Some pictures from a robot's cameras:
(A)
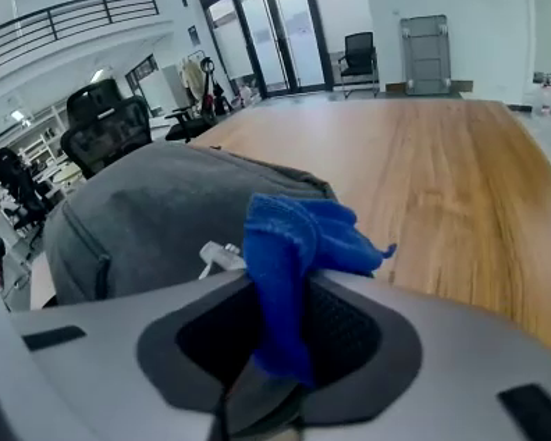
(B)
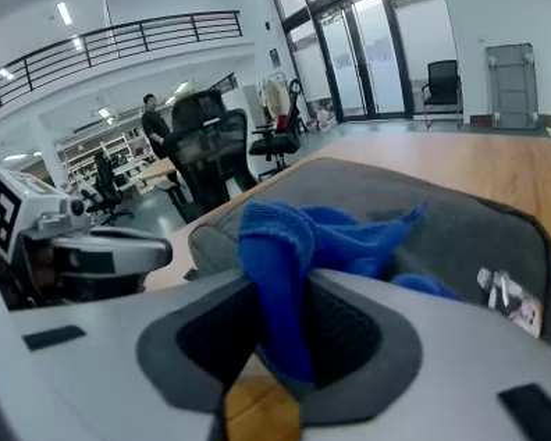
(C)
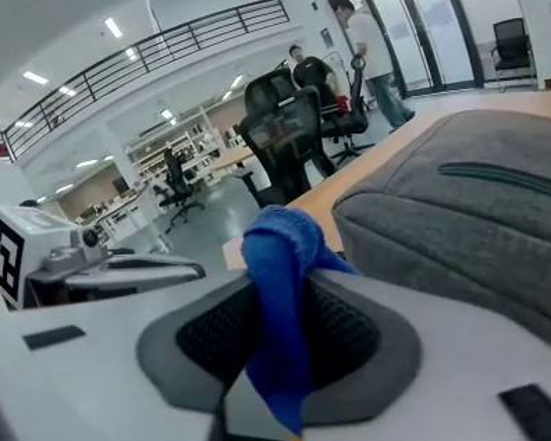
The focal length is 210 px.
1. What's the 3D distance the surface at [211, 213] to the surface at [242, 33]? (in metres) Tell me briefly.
4.41 m
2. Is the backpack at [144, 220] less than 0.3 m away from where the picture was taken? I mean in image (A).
yes
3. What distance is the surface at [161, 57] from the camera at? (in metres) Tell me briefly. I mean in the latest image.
3.48 m from the camera.
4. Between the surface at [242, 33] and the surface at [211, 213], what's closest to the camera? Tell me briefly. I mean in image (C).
Closer: the surface at [211, 213]
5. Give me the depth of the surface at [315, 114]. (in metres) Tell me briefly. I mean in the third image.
About 1.08 m.
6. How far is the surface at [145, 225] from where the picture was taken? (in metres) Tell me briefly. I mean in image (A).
Close to 0.18 m.
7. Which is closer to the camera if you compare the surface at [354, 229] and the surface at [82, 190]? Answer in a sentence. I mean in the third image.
The surface at [354, 229] is nearer the lens.
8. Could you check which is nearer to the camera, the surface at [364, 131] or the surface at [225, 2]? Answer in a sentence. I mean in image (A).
The surface at [364, 131] is closest.
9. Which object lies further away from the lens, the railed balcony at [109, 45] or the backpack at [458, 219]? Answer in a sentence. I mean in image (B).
The railed balcony is the more distant one.
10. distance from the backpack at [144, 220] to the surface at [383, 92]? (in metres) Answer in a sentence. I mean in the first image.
It's about 3.72 m.
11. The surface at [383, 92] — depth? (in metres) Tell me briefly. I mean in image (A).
Looks like 2.71 m.
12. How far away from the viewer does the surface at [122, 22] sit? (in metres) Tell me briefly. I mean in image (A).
Approximately 2.68 m.
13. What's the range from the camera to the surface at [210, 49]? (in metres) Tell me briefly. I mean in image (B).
About 3.91 m from the camera.
